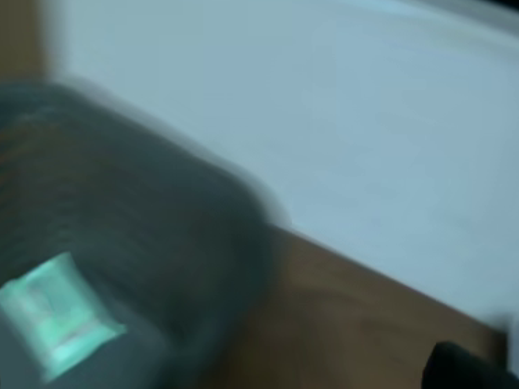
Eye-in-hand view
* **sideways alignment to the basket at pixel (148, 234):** Left 58 mm
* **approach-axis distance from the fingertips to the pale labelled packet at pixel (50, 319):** 321 mm
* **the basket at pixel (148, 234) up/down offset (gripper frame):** Down 149 mm
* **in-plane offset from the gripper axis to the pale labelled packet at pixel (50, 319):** Left 174 mm; down 259 mm
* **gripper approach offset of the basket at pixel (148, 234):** 318 mm
